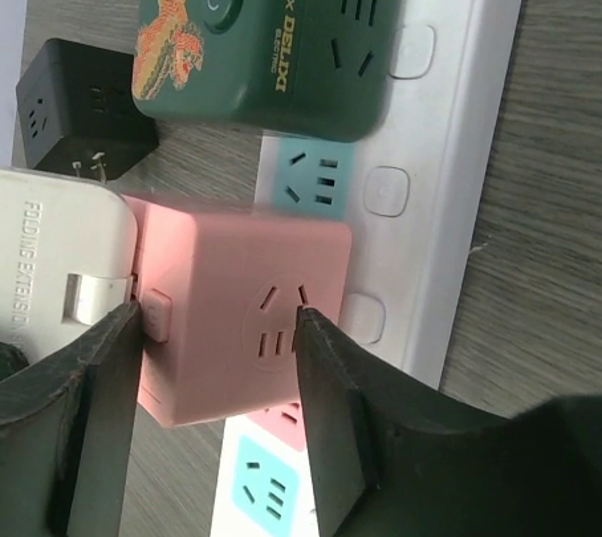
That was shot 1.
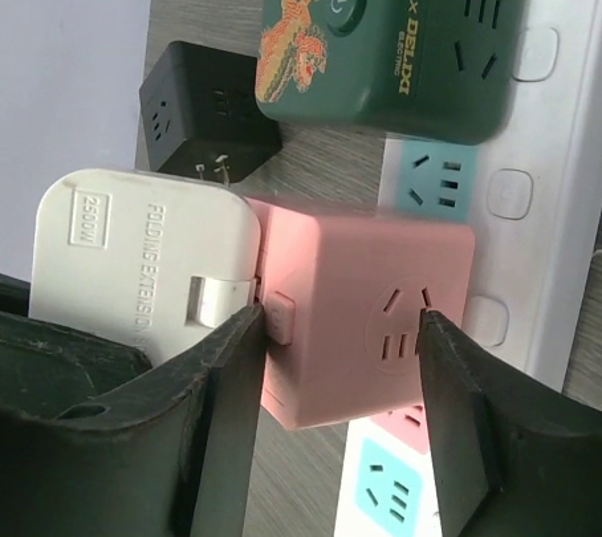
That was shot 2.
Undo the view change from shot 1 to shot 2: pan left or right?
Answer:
right
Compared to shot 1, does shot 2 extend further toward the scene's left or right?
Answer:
left
